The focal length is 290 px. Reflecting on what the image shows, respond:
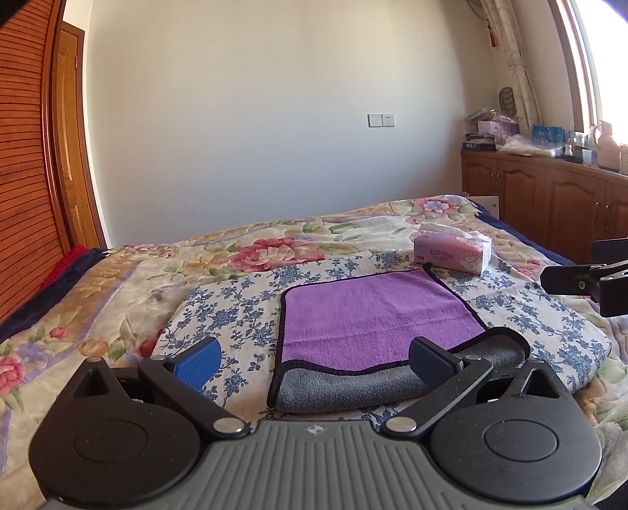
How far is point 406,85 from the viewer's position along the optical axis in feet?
5.042

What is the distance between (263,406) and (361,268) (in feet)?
1.286

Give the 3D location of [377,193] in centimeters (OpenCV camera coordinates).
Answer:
(39.3, -50.2, 180.0)

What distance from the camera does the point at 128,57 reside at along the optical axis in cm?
119.5

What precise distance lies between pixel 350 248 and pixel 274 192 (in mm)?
1066

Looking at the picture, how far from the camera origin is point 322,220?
1.014 meters

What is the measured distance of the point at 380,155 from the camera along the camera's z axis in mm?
1710

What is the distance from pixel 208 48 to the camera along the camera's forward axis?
1.291 m

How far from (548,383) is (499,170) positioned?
5.822 feet

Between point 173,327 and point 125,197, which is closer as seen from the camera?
point 173,327

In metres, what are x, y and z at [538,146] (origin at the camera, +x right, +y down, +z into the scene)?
(1.196, -0.674, 1.125)

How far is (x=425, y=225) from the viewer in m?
0.565

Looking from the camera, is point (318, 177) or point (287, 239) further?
point (318, 177)

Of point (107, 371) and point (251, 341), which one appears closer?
point (107, 371)

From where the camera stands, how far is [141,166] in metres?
1.524

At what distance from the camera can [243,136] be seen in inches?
61.50

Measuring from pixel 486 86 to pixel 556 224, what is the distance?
48.95 inches

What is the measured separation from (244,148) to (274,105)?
12.38 inches

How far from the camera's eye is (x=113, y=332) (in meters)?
0.480

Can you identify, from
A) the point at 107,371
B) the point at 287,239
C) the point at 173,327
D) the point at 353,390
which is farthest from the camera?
the point at 287,239

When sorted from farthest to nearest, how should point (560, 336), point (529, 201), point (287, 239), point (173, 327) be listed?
point (529, 201) → point (287, 239) → point (173, 327) → point (560, 336)

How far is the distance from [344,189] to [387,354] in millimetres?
1552

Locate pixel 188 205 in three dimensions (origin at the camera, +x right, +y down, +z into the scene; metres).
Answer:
(-0.801, -0.411, 1.674)
